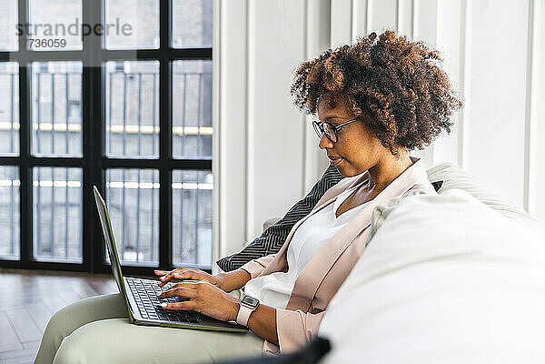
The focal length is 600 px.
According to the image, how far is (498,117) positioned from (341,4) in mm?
773

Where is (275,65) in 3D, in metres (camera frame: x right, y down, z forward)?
(0.01, -0.50, 2.56)

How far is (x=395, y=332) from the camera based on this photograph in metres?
0.46

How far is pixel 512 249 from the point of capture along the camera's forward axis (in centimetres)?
60

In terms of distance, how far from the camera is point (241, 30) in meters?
2.59

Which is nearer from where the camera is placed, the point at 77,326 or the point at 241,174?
the point at 77,326

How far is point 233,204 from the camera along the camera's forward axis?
2646 mm

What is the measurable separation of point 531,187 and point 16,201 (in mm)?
3394

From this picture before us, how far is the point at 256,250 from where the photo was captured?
189 centimetres

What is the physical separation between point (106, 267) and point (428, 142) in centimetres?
308

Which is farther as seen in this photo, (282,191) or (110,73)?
(110,73)

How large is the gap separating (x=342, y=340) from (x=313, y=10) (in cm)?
224

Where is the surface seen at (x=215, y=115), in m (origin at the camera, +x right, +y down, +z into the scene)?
(-0.25, -0.29, 2.62)

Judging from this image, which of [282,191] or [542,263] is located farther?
[282,191]

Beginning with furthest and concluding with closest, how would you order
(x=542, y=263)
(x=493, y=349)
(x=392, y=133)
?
(x=392, y=133)
(x=542, y=263)
(x=493, y=349)

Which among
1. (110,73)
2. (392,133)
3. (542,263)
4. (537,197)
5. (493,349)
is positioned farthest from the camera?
(110,73)

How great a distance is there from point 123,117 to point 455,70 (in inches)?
95.6

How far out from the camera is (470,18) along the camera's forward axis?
2.32 m

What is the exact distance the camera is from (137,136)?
13.2ft

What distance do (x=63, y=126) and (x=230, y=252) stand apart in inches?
79.5

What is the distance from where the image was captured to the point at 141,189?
160 inches

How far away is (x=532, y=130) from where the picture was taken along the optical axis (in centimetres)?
228

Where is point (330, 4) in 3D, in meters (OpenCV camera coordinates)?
(0.24, -0.75, 2.51)
